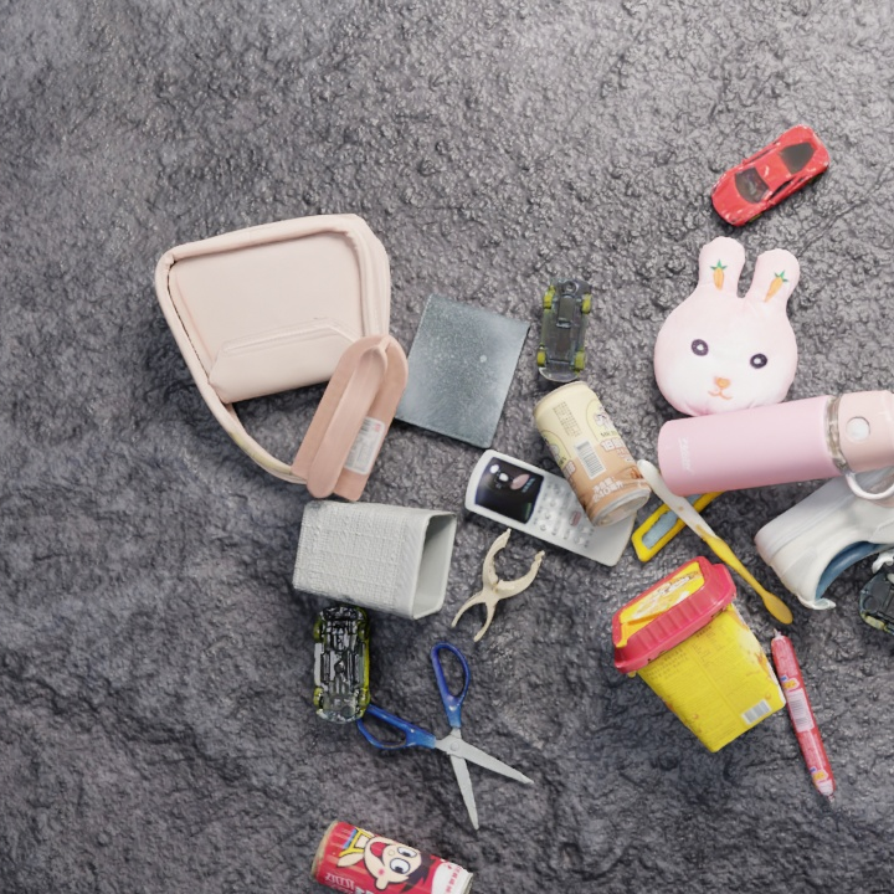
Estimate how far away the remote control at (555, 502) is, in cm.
100.6
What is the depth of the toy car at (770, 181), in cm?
98.6
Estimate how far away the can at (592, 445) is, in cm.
97.4
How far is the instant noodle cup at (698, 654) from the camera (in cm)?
95.0
